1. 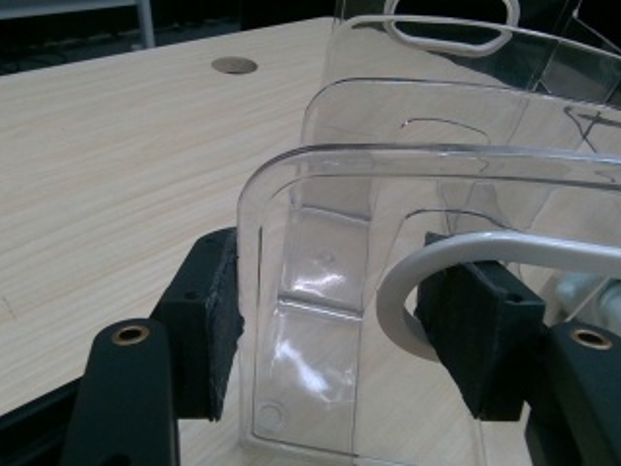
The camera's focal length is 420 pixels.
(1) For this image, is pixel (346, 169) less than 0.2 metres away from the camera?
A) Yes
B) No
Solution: A
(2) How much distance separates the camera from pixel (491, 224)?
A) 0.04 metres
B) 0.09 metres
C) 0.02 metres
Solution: B
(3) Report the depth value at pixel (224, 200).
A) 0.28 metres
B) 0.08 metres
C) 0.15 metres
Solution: A
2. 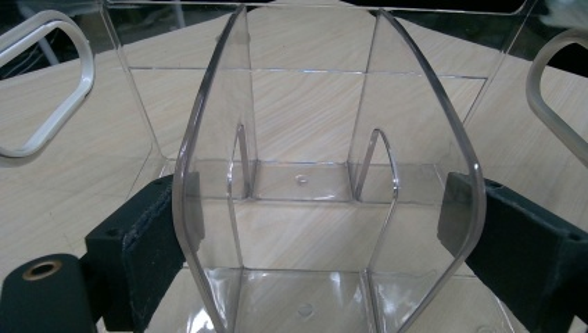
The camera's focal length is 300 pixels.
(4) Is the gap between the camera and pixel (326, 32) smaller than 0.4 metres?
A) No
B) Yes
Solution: B
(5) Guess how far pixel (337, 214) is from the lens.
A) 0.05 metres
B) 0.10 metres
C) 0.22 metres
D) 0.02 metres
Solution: C
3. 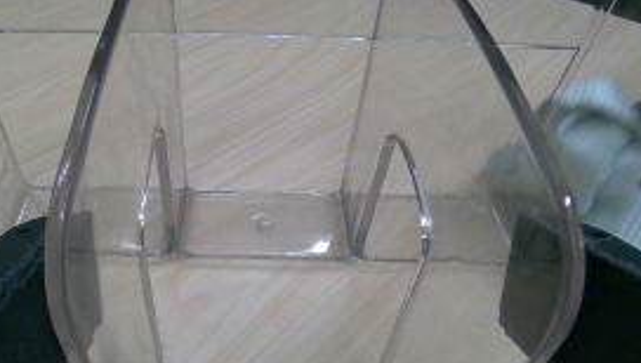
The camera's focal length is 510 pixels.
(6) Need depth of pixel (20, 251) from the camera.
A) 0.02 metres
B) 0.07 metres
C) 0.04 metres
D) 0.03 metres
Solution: B
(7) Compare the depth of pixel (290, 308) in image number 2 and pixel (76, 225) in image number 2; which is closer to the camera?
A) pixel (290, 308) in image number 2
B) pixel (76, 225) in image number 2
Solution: A
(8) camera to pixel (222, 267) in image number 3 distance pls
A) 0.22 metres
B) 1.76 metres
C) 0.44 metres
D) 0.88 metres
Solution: A
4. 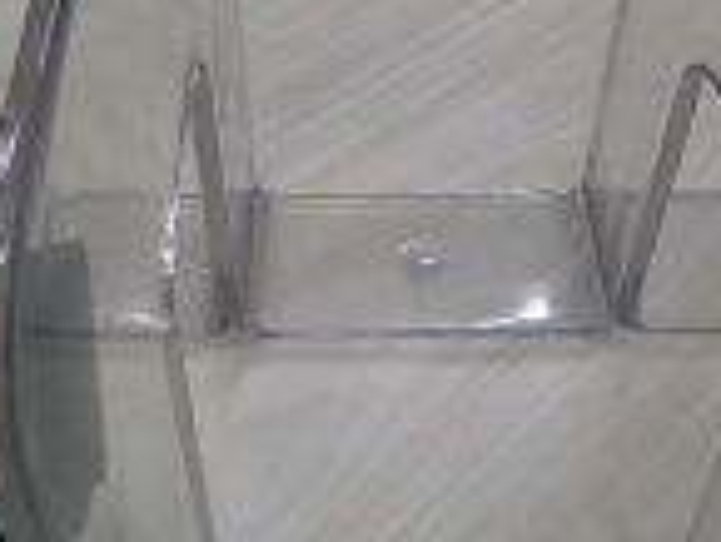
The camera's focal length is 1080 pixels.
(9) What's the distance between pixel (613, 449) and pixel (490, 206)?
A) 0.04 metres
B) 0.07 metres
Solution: B
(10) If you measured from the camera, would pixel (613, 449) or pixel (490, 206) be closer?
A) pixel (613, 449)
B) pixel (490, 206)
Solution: A
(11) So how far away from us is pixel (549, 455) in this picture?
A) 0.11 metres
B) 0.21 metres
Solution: B
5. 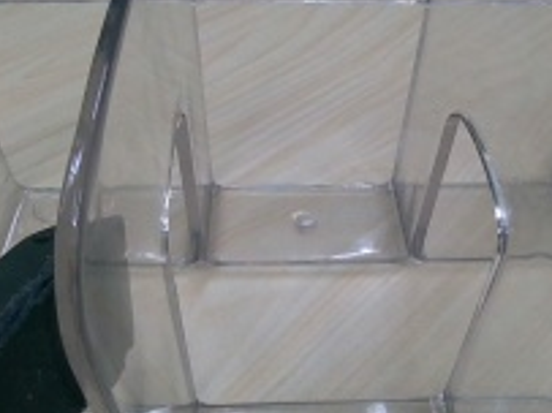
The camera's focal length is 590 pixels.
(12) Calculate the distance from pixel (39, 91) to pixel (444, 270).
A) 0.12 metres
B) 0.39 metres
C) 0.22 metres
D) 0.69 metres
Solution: C
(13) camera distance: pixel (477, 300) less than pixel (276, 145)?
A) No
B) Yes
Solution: B
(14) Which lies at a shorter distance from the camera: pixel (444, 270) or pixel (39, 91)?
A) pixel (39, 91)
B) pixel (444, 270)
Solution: B
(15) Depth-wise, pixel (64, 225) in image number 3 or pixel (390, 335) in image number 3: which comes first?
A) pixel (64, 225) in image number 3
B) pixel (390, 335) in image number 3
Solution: A
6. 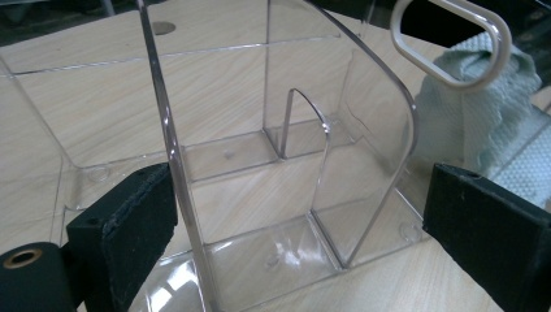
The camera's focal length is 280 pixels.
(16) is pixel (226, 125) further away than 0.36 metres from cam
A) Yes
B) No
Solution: B
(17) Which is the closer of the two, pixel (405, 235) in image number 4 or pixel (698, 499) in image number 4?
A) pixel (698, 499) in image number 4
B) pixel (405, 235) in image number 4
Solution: A
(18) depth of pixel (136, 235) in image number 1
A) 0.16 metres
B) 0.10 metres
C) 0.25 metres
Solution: C
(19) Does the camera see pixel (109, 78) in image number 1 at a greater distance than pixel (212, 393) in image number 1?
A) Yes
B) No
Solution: A
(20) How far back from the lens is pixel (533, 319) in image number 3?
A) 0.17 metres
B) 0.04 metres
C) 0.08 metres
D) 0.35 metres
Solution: C
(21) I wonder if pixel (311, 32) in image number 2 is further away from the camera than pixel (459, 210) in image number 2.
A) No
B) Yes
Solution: B
